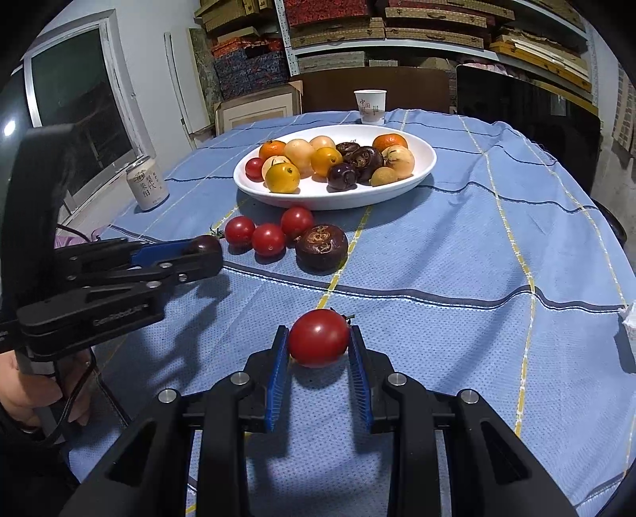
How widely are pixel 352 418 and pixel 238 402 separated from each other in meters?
0.073

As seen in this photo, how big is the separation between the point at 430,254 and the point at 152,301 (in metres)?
0.191

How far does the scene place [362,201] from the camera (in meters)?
0.212

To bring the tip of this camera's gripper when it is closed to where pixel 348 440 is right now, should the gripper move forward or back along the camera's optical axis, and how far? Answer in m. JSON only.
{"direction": "back", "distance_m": 0.025}

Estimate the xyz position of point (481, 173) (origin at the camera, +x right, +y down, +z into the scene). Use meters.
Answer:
(0.211, -0.127, 0.250)

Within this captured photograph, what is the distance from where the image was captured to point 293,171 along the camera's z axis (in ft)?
0.801

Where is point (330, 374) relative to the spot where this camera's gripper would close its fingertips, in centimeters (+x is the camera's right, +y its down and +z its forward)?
(0.5, 2.3, 0.4)

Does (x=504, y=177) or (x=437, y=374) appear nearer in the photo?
(x=437, y=374)

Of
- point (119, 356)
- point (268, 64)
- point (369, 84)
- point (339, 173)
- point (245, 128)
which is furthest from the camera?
point (268, 64)

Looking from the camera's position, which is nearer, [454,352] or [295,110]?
[454,352]

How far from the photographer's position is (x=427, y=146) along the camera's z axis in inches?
10.54

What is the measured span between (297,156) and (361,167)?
0.080 m

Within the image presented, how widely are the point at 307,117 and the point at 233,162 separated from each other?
1.064 feet

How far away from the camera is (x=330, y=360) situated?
0.112 metres

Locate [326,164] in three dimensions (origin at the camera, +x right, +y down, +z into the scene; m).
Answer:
(0.008, -0.122, 0.262)

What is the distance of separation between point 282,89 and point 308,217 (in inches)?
55.41

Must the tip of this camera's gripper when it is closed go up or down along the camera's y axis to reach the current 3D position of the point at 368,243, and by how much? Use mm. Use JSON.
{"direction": "up", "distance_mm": 61}

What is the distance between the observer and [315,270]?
19.5 centimetres

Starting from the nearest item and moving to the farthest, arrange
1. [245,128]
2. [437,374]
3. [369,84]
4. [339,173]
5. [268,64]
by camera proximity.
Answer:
[437,374] → [339,173] → [245,128] → [369,84] → [268,64]

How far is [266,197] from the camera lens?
8.61 inches

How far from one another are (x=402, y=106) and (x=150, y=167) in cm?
125.0

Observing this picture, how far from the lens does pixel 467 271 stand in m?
0.167

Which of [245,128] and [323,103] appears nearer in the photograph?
[245,128]

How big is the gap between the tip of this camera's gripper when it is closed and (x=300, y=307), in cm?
4.6

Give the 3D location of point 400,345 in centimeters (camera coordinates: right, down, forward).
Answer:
(4.9, 4.5, 13.9)

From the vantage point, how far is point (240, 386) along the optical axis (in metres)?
0.072

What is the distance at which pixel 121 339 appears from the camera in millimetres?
168
